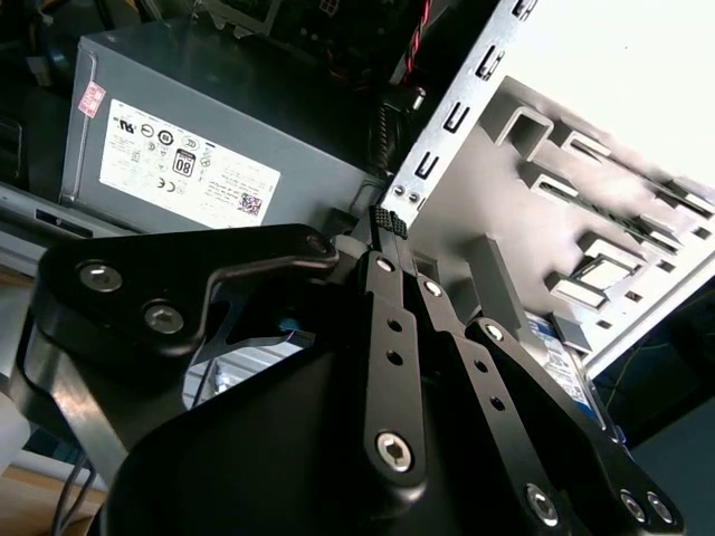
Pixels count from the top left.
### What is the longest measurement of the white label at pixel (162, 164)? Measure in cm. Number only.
7.7

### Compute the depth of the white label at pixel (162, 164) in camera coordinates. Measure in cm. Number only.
20.2

